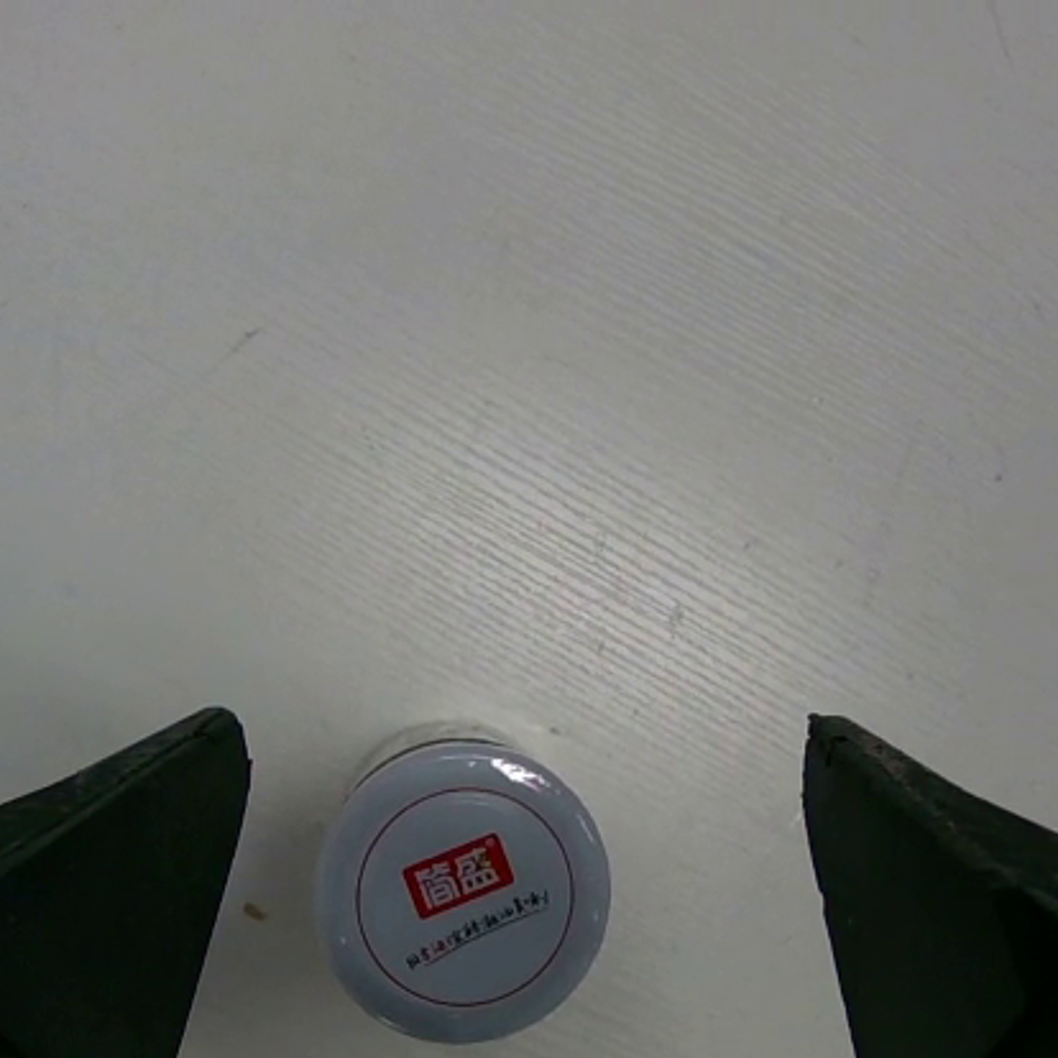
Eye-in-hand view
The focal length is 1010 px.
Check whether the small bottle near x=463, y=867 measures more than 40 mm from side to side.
Yes.
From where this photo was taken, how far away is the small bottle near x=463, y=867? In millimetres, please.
Close to 204 mm.
